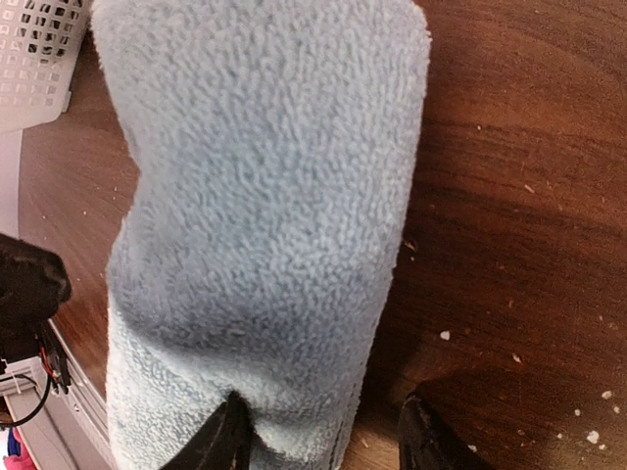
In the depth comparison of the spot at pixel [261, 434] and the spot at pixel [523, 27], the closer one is the spot at pixel [523, 27].
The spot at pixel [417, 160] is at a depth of 9 cm.
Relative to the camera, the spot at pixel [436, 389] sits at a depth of 9 cm.
